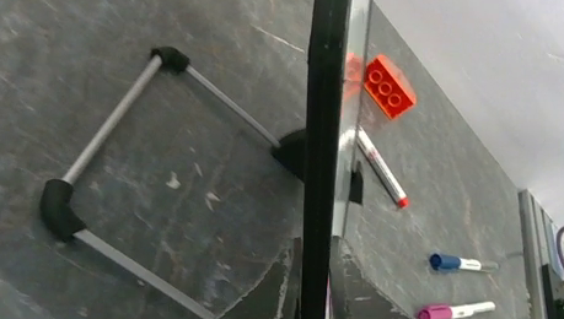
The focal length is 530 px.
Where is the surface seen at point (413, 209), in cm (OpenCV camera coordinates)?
(12.2, 4.6, 48.6)

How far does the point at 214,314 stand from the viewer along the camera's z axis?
25.1 centimetres

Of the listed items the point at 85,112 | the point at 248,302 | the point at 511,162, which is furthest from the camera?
the point at 511,162

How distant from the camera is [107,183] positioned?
0.251 metres

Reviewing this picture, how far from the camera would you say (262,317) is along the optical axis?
3.51 inches

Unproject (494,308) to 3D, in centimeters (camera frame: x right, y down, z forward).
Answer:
(19.8, 13.9, 47.5)

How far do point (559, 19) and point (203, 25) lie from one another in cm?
58.2

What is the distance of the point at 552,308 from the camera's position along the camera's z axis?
593 mm

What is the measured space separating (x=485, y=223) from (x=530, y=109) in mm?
280

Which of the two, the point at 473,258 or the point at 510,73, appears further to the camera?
the point at 510,73

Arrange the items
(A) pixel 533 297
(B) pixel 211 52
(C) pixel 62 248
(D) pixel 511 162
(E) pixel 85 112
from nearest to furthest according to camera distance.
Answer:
(C) pixel 62 248
(E) pixel 85 112
(B) pixel 211 52
(A) pixel 533 297
(D) pixel 511 162

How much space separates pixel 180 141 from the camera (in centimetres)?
30.3

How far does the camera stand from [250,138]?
35.5 cm

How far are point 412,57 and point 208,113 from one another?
0.521m

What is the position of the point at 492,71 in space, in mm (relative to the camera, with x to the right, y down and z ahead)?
(322, -134, 797)

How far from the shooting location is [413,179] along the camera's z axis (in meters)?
0.524

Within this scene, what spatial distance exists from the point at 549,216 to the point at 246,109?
694 mm

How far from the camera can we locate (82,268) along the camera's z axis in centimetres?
21.8

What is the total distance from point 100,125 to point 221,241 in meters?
0.084

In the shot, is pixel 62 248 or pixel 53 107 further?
pixel 53 107

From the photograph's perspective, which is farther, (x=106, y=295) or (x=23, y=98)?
(x=23, y=98)

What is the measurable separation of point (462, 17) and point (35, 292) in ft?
2.399

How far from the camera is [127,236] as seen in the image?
9.51 inches
